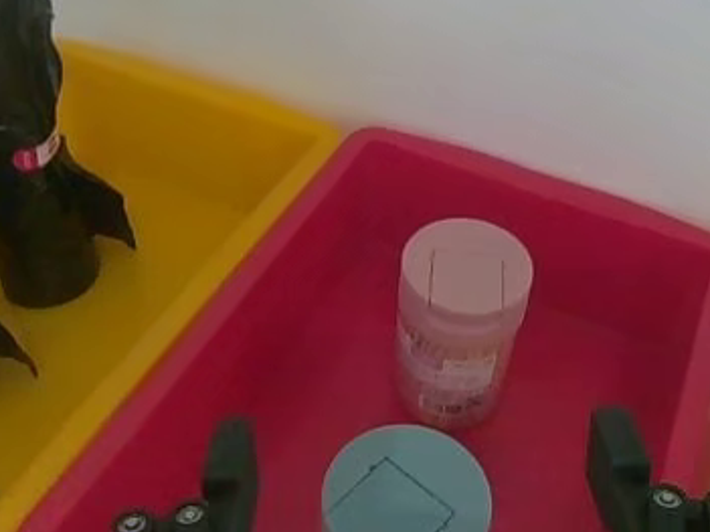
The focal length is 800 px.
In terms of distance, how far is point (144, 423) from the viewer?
0.265 meters

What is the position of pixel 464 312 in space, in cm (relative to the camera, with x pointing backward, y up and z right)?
(-28.4, -1.7, 3.9)

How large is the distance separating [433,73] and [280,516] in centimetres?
20.2

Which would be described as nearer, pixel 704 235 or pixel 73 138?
pixel 704 235

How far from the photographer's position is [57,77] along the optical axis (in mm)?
313

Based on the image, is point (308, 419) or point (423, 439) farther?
point (308, 419)

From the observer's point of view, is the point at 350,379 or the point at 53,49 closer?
the point at 53,49

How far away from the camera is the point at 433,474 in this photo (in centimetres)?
23.6

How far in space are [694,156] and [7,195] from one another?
28.6cm

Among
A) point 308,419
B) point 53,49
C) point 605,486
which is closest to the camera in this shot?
point 605,486

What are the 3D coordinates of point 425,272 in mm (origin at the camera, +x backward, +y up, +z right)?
(-296, -2, 27)

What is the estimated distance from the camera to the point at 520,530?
31.5 cm

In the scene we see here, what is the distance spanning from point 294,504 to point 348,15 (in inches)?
8.44

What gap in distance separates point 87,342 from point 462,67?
8.33 inches

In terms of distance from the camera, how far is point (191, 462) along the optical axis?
30.8 cm

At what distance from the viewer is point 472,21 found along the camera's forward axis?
13.14 inches

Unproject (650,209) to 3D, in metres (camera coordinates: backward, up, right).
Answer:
(-0.348, 0.025, 0.131)

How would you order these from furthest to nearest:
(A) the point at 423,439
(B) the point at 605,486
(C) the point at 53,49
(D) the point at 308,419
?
(D) the point at 308,419 > (C) the point at 53,49 > (A) the point at 423,439 > (B) the point at 605,486

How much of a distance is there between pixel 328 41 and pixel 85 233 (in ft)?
0.479

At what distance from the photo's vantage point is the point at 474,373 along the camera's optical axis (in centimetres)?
30.8

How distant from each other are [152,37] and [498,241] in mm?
229

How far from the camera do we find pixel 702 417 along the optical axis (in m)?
0.265

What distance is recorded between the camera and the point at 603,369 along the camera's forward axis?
36.4 centimetres
